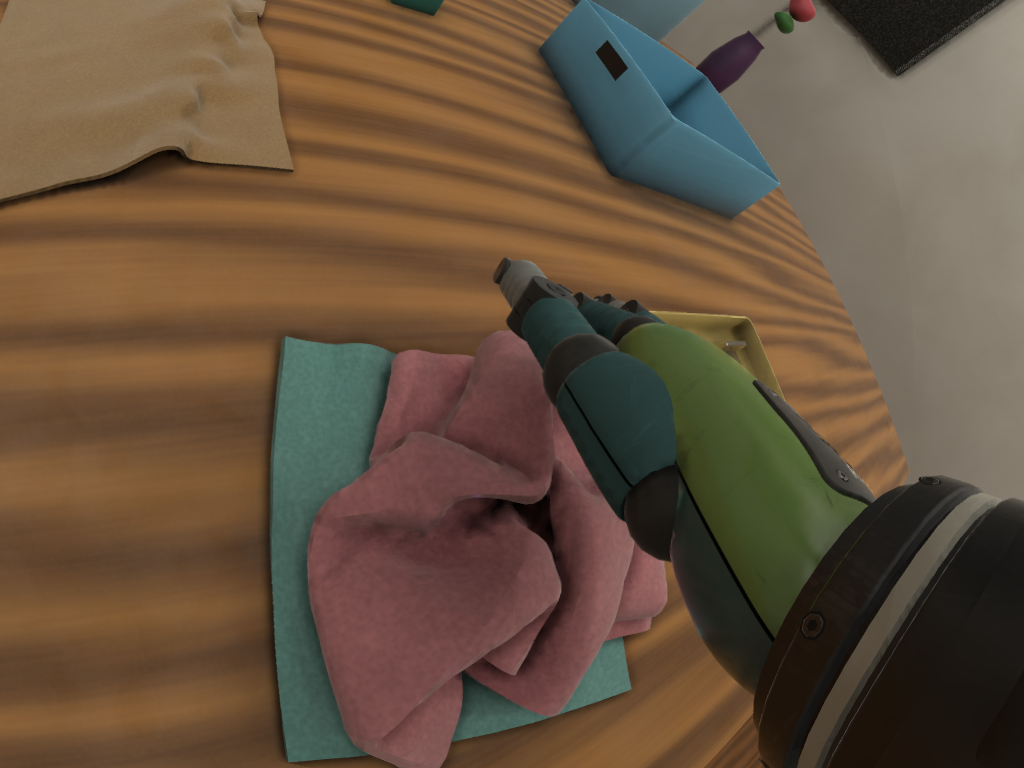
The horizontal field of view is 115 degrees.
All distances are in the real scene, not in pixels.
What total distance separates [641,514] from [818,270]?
1115 millimetres

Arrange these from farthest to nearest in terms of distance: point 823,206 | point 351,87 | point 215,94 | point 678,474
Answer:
point 823,206 > point 351,87 > point 215,94 > point 678,474

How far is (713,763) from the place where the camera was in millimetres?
1182

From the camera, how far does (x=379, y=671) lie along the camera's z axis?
15.3 cm

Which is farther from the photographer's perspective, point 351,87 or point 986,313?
point 986,313

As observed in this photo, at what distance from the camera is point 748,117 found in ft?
5.222

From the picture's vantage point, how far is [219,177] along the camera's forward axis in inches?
9.86

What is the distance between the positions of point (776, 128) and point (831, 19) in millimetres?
501

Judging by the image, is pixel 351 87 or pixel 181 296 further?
pixel 351 87

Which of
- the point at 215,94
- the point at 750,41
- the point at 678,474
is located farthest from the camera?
the point at 750,41

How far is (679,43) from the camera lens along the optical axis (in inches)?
58.92

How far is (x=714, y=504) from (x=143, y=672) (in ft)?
0.701

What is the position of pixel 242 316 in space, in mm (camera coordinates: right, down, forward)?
(-136, -34, 232)

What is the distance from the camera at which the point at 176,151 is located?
0.238 meters

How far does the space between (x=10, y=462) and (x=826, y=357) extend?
95.3 centimetres

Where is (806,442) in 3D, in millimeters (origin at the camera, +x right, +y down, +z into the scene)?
(55, 11, 85)

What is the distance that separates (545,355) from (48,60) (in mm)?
387

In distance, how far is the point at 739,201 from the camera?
65.0 centimetres

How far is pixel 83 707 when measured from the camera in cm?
12.1

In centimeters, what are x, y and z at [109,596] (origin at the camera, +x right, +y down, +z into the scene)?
(-16.1, 8.5, 14.8)

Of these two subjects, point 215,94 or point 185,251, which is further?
point 215,94

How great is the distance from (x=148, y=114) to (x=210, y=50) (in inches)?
3.33

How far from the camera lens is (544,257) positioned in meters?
0.389
